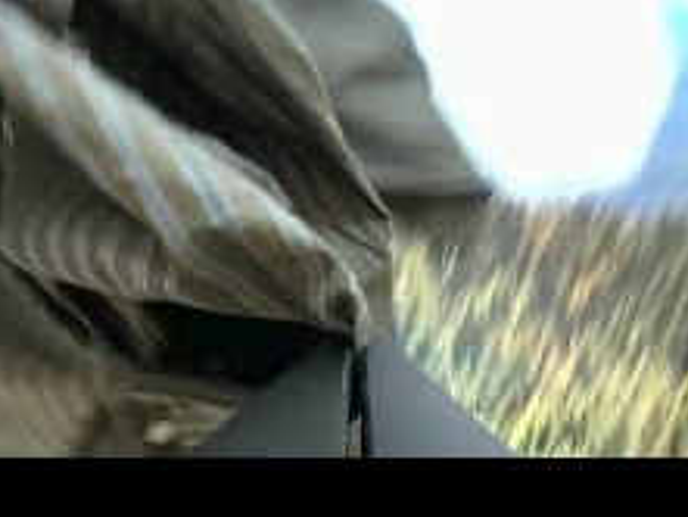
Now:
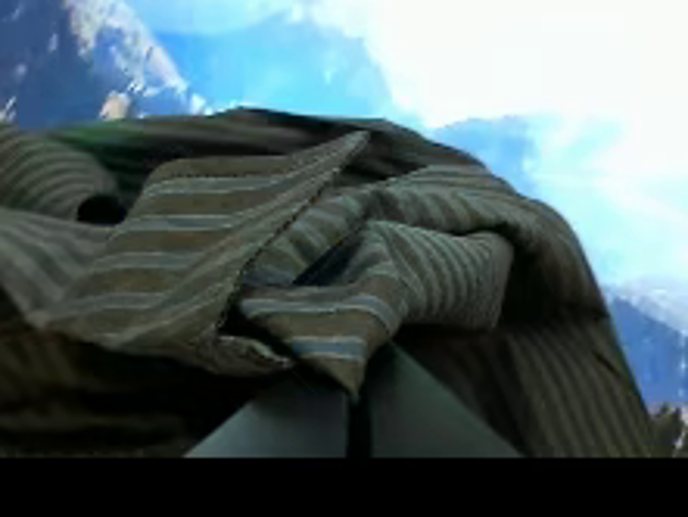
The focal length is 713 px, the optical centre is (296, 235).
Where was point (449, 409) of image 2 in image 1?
on the gripper
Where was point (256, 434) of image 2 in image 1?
on the gripper
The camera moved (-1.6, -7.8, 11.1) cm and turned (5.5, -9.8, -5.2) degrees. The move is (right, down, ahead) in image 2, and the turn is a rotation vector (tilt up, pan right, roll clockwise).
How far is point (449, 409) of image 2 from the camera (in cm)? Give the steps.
In image 1: it moves with the camera, so can't triangulate
Depth by eye ≈ 11.8 cm
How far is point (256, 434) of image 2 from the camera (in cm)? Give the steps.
In image 1: it moves with the camera, so can't triangulate
Depth by eye ≈ 10.8 cm
